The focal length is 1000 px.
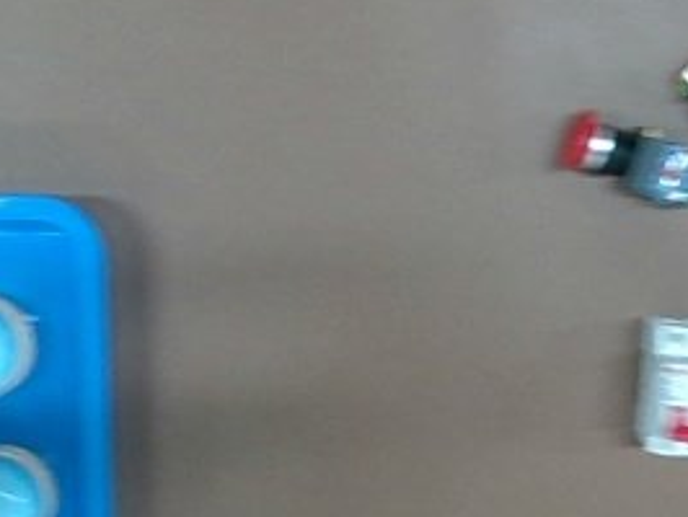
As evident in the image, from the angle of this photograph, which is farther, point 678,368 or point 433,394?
point 433,394

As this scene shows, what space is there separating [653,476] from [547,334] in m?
0.114

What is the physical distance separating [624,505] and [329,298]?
22.6 centimetres

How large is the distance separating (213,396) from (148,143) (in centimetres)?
16.0

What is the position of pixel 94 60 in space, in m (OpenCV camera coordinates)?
(-0.146, -0.118, 0.623)

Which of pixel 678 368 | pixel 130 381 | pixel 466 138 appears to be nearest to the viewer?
pixel 678 368

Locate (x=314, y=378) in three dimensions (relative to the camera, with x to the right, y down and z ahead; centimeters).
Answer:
(-1.7, 7.4, 63.1)

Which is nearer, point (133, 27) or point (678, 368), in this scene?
point (678, 368)

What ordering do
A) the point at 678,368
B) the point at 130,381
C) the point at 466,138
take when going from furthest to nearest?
the point at 130,381, the point at 466,138, the point at 678,368

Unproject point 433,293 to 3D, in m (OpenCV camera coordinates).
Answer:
(0.056, 0.021, 0.614)

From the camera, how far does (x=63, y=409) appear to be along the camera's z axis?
0.651 m

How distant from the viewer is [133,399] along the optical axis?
2.126 ft

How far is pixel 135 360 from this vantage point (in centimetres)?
64.4

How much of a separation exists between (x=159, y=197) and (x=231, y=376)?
0.386 feet

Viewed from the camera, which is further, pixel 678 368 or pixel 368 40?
pixel 368 40

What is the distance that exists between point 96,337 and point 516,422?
0.836ft

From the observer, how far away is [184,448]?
0.648 metres

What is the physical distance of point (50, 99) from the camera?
2.065 ft

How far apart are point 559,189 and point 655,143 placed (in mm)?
67

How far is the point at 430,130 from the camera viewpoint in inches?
23.68

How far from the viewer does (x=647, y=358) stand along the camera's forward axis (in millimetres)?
577

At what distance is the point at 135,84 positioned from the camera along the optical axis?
62.1 centimetres

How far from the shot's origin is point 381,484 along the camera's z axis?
63.4 centimetres
